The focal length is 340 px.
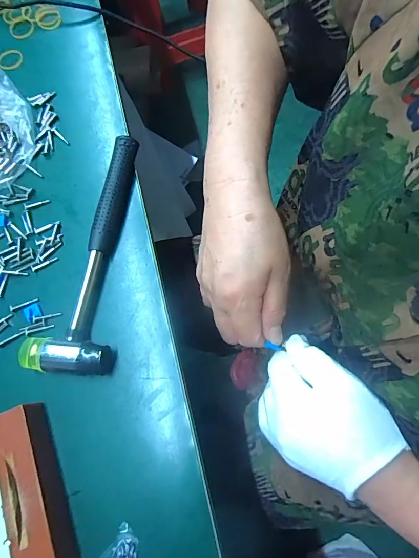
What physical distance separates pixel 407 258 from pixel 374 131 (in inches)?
2.99

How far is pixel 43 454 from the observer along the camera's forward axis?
0.263 meters

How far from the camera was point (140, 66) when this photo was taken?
1.106 m

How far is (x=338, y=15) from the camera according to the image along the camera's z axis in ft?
0.725

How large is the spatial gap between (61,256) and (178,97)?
1.034m

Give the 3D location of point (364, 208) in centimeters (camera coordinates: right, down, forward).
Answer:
(9.5, -4.3, 20.6)

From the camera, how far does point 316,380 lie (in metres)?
0.265

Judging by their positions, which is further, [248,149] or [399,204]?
[248,149]

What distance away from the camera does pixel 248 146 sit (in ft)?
0.862

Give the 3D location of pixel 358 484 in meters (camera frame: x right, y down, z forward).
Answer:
(0.104, 0.142, 0.234)

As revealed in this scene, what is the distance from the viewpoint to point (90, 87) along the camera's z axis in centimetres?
40.4

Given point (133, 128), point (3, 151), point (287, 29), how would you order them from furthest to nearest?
point (133, 128) > point (3, 151) > point (287, 29)

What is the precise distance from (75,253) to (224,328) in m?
0.170

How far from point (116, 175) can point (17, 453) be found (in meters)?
0.260

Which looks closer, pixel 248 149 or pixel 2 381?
pixel 248 149

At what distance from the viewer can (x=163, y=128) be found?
3.962 ft

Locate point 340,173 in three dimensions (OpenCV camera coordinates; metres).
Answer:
(0.088, -0.071, 0.225)

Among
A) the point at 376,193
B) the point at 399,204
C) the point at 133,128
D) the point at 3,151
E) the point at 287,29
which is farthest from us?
the point at 133,128

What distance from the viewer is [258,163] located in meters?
0.262

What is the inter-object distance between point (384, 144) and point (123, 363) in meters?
0.262

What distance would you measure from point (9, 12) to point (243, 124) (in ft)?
1.316

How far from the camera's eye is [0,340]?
31.3cm
